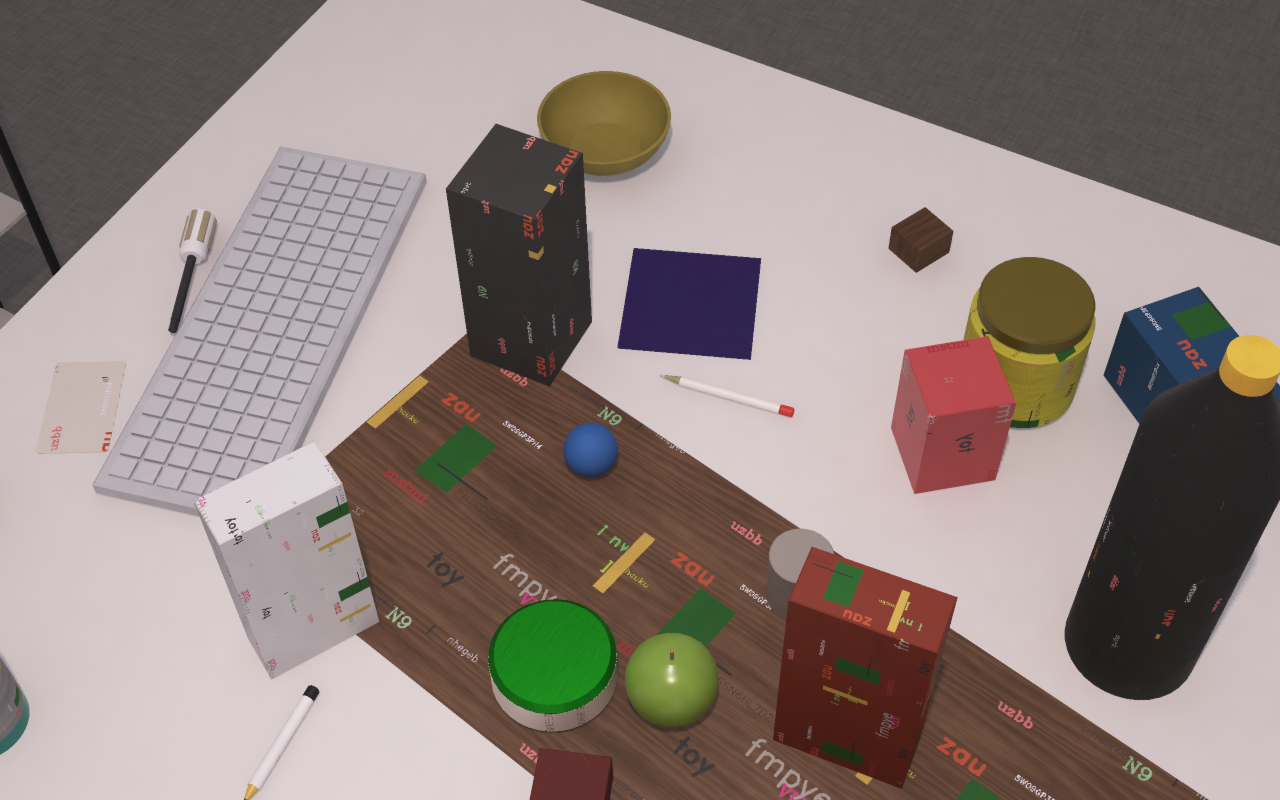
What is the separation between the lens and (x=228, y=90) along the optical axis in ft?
8.96

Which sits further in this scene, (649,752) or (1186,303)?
(1186,303)

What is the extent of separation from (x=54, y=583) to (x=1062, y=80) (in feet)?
6.48

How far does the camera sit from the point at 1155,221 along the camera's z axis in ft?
4.58

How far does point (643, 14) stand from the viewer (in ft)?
9.29

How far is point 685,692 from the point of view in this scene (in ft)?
3.57

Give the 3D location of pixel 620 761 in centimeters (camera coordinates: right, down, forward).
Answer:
(-1.3, 23.6, 111.3)

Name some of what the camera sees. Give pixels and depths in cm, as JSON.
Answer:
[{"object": "box", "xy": [952, 414], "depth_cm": 116.4}, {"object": "tile", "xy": [690, 304], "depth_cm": 134.5}]

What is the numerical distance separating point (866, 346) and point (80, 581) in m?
0.61

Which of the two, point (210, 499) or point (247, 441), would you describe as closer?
point (210, 499)

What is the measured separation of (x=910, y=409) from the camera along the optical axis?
1.21 meters

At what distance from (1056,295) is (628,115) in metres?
0.43

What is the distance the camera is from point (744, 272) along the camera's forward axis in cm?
136.5

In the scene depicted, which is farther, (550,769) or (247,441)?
(247,441)

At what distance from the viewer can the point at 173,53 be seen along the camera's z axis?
2788 millimetres

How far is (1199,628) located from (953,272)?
39.9cm

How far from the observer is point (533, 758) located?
43.88 inches

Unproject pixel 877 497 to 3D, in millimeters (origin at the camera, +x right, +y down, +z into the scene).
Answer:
(172, 71, 1235)
